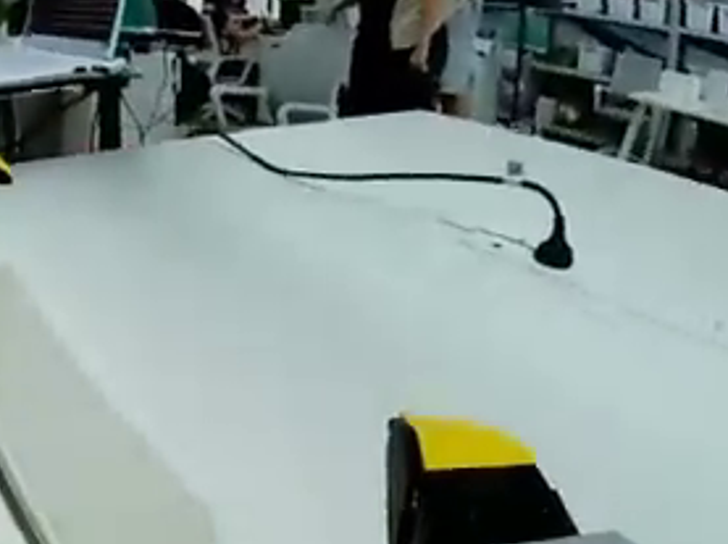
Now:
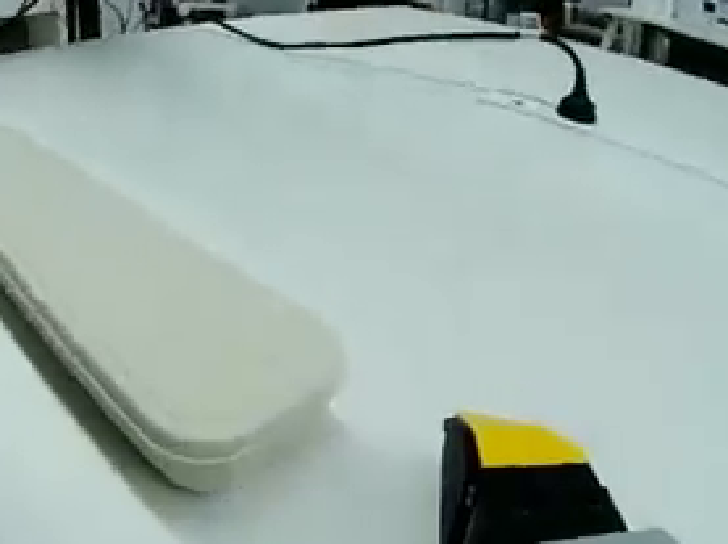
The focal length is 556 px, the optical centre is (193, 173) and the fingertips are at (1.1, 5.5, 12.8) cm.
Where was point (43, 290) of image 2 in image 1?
[0, 437]
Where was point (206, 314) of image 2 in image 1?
[111, 487]
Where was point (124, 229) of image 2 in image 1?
[68, 403]
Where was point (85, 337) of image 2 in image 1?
[24, 491]
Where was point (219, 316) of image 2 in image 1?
[120, 491]
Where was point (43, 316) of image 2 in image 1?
out of view
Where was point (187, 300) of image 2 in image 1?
[100, 474]
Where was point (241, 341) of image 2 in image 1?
[131, 513]
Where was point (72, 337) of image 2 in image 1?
[16, 483]
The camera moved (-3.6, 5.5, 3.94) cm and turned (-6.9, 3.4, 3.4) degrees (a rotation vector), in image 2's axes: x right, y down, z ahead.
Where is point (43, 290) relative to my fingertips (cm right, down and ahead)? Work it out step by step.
In image 1: (0, 437)
Lens distortion: too large to triangulate
Depth ≈ 15.2 cm
Right of the camera ≈ -4.3 cm
Down from the camera ≈ 3.3 cm
Offset = (right, down, depth) − fingertips = (-4.3, 3.3, 15.2) − (1.1, 5.5, 12.8) = (-5.4, -2.2, 2.4) cm
Would closing now pinch that exact spot? no
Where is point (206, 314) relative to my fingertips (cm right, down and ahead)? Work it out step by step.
In image 1: (111, 487)
Lens distortion: too large to triangulate
Depth ≈ 14.2 cm
Right of the camera = (x − centre x) × depth / focal length = (206 − 193) × 14.2 / 556 = 0.3 cm
Down from the camera = (y − centre y) × depth / focal length = (314 − 173) × 14.2 / 556 = 3.6 cm
Offset = (right, down, depth) − fingertips = (0.3, 3.6, 14.2) − (1.1, 5.5, 12.8) = (-0.8, -1.9, 1.4) cm
Would closing now pinch that exact spot? no
